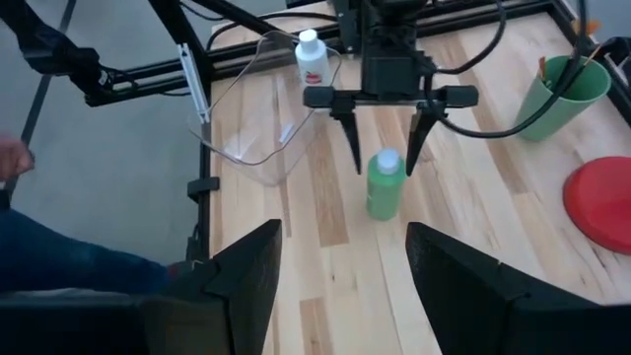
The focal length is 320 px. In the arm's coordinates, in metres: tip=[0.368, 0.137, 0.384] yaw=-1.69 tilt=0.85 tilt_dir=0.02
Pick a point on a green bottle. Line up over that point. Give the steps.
Green bottle: pixel (385, 184)
Where the gripper would land: (365, 319)
Error right in the picture: about 0.035 m
Error up in the picture: about 0.144 m
Picture right, in the arm's axes = (cos(yaw), sin(yaw)) = (cos(-1.69), sin(-1.69)) = (-0.119, -0.993)
Picture up, in the arm's axes = (-sin(yaw), cos(yaw)) = (0.993, -0.119)
Move = error right * picture right + error up * picture up = 0.035 * (-0.119, -0.993) + 0.144 * (0.993, -0.119) = (0.139, -0.052) m
Target = tip + move = (0.368, 0.137) + (0.139, -0.052) = (0.507, 0.085) m
Distance to move = sqrt(0.139^2 + (-0.052)^2) = 0.148 m
Lined up before moving (within 0.02 m)? 0.148 >= 0.02, so no
